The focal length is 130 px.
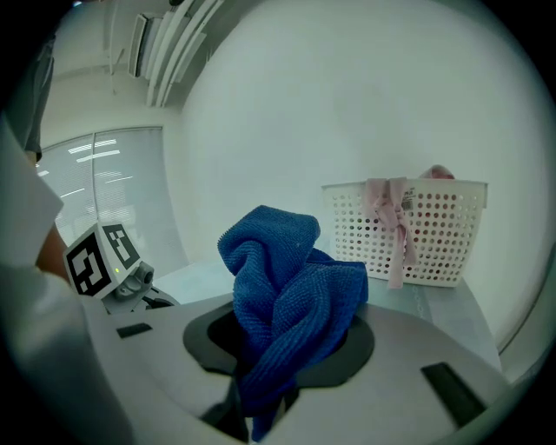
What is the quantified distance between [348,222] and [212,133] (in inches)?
48.92

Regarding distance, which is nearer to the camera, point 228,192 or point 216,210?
point 228,192

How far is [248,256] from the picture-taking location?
79 millimetres

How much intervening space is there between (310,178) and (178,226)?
6.953ft

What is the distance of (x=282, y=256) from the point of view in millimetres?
79

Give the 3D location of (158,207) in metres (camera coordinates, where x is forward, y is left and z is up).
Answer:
(1.515, 1.768, 0.219)

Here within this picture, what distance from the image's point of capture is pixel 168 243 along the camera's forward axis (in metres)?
1.649

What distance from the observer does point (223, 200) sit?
98.1 cm

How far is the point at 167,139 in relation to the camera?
4.739 ft

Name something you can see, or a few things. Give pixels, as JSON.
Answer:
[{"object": "blue cloth", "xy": [291, 295]}]

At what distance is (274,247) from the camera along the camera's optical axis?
8.1 cm

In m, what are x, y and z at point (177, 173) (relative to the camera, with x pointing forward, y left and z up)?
(1.646, 1.557, 0.747)

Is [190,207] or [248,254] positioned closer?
[248,254]

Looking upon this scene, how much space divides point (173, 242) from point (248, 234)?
7.571 ft

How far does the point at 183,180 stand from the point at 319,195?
201.6 cm

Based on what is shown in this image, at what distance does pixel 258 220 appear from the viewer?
9.0 centimetres

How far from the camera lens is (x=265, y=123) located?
58.1cm
